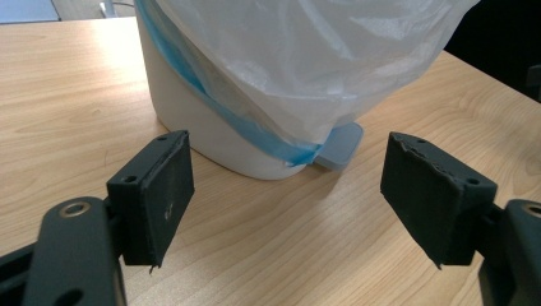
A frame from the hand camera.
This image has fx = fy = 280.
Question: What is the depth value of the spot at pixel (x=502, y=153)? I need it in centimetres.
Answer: Estimated at 35.7 centimetres.

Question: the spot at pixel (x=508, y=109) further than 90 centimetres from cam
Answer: no

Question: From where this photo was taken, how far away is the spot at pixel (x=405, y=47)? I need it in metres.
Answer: Maybe 0.137 metres.

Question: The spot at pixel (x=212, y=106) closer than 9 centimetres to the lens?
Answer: no

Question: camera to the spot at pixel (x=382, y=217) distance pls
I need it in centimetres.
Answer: It's roughly 25.1 centimetres from the lens.

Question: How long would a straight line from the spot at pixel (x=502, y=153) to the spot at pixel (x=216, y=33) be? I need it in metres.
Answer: Around 0.403 metres, point to point.

